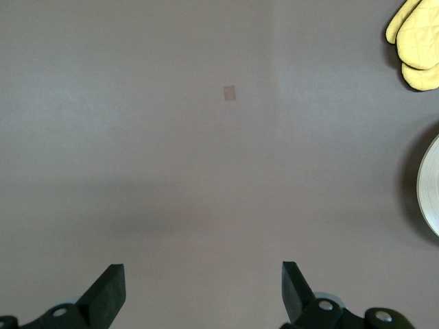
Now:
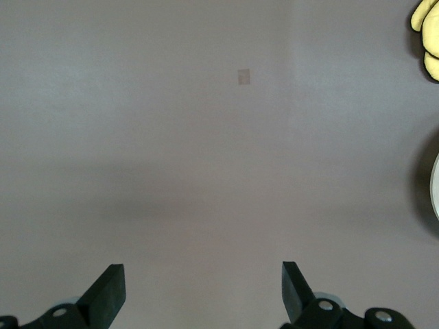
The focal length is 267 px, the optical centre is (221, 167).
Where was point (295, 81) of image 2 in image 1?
[279, 95]
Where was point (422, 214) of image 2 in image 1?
[412, 219]
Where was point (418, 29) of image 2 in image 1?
[393, 42]
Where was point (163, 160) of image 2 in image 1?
[155, 176]
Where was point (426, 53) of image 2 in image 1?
[403, 63]
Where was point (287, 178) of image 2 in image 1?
[276, 189]
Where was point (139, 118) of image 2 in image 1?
[130, 136]
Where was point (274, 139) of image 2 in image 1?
[261, 152]
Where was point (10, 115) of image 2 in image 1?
[6, 139]
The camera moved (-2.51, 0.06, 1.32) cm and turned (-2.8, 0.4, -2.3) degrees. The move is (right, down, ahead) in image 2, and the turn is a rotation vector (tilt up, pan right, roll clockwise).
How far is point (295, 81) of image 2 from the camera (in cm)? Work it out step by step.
Same point in image 1: (279, 95)
Lens distortion: small
Corrected for the turn = (279, 95) rotated by (2.8, -0.4, 2.3) degrees = (281, 83)
Disparity in x = 281 - 295 = -14 px
Pixels from centre = 281 - 221 = 60 px
Depth = (focal length × move right - pixels from centre × move ahead) / disparity = (267 × (-2.51) - 60 × 1.32) / (-14) = (-670.17 - 79.2) / (-14) = -749.37 / (-14) = 53.5 cm
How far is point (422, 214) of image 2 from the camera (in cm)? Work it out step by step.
Same point in image 1: (412, 219)
Lens distortion: small
Corrected for the turn = (412, 219) rotated by (2.8, -0.4, 2.3) degrees = (406, 213)
Disparity in x = 406 - 422 = -16 px
Pixels from centre = 406 - 221 = 185 px
Depth = (focal length × move right - pixels from centre × move ahead) / disparity = (267 × (-2.51) - 185 × 1.32) / (-16) = (-670.17 - 244.2) / (-16) = -914.37 / (-16) = 57.1 cm
